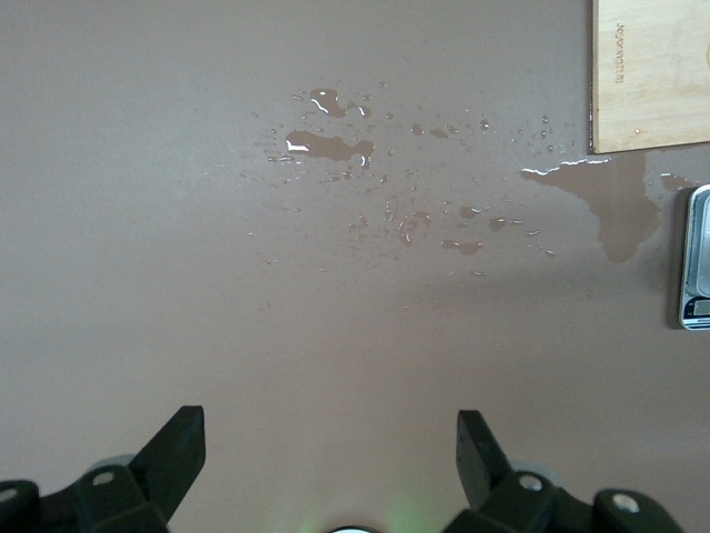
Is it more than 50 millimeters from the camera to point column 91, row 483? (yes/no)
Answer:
Yes.
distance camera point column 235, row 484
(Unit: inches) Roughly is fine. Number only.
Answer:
27
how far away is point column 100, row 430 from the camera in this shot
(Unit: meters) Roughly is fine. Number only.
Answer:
0.66
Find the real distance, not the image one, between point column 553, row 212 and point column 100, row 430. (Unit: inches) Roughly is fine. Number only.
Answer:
29
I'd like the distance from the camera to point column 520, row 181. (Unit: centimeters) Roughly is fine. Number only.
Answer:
58
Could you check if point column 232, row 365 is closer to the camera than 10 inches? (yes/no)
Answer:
No.
